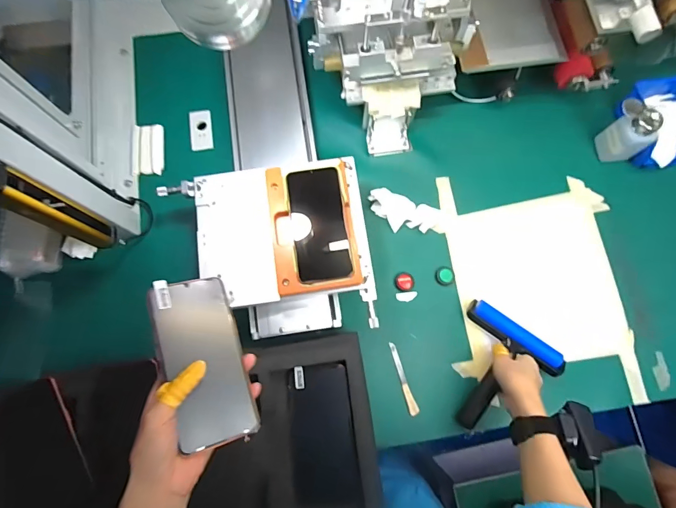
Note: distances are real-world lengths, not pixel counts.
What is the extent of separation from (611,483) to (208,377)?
796 mm

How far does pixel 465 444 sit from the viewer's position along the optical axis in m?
1.140

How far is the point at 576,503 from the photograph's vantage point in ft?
1.283

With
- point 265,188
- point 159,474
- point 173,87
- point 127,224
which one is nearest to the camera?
point 159,474

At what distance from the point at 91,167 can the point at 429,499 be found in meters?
0.693

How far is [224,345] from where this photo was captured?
1.269ft

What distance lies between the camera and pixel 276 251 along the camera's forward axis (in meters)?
0.525

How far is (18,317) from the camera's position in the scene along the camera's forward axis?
2.045 ft

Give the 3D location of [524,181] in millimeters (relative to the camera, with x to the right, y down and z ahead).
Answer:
(373, -145, 772)

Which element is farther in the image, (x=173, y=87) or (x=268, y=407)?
(x=173, y=87)

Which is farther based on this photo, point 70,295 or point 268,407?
point 70,295

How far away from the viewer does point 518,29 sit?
609 millimetres

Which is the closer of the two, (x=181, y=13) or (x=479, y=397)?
(x=181, y=13)

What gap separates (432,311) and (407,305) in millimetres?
41

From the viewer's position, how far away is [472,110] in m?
0.756

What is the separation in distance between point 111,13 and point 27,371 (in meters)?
0.613

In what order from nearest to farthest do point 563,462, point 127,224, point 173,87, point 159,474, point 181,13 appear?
point 181,13, point 159,474, point 563,462, point 127,224, point 173,87

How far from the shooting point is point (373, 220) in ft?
2.156

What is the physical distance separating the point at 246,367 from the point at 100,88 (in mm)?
551

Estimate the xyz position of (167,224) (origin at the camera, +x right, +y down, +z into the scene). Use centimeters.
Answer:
(-30.6, -5.3, 69.3)

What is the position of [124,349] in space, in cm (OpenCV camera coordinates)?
(-37.5, 16.7, 67.6)

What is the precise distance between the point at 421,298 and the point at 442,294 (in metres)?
0.034

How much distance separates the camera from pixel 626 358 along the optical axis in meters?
0.613
